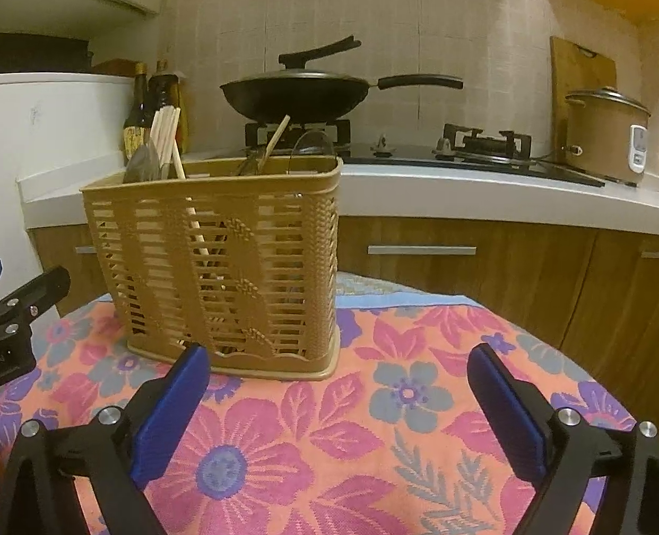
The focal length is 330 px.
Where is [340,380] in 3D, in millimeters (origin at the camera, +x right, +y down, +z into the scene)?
(8, 82, 228)

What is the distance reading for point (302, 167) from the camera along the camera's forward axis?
0.225m

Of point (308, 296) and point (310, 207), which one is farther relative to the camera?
point (308, 296)

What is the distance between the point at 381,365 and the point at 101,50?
131.6 cm

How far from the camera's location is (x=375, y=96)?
848mm

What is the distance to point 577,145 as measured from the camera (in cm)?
64.7

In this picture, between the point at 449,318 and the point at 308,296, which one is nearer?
the point at 308,296

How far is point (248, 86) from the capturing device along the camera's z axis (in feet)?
1.676

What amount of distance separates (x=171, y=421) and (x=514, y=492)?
181mm

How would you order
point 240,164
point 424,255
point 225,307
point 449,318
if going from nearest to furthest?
point 225,307 → point 240,164 → point 449,318 → point 424,255

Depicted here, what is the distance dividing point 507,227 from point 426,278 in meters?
0.133

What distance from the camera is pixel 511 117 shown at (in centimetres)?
83.2

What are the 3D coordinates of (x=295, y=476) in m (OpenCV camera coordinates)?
(-0.020, 0.118, 0.156)

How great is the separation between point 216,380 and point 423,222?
29.7 centimetres

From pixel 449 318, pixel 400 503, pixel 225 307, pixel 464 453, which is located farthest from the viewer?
pixel 449 318

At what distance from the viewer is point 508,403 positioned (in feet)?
0.238

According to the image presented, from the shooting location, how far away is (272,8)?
737 mm

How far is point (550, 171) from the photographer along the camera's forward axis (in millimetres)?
492

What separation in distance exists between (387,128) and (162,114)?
2.571ft

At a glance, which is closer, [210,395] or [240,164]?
[210,395]

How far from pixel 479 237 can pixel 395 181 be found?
140 mm

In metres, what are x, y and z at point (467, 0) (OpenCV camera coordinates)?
(0.415, -0.821, 0.681)

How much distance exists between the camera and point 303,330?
0.698ft
